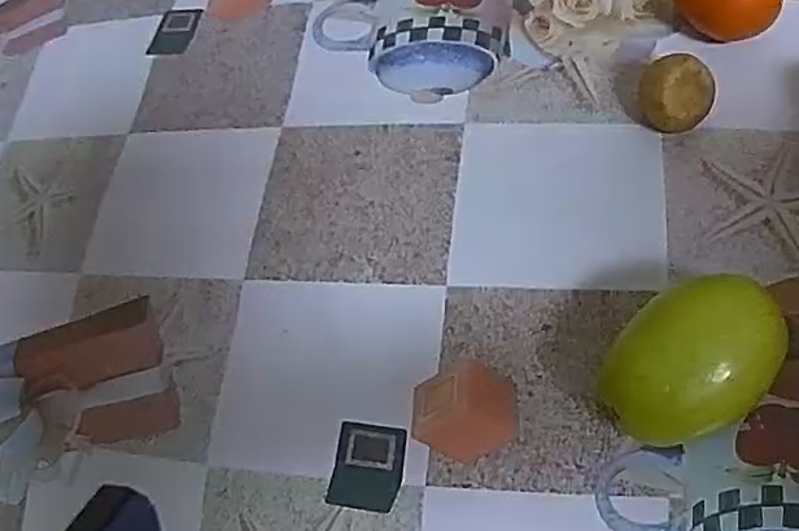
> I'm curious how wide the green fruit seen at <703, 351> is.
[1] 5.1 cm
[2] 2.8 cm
[1] 5.1 cm
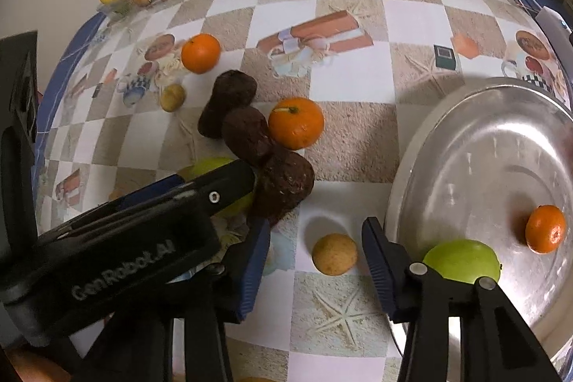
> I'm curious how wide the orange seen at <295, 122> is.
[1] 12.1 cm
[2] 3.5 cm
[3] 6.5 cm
[2] 3.5 cm
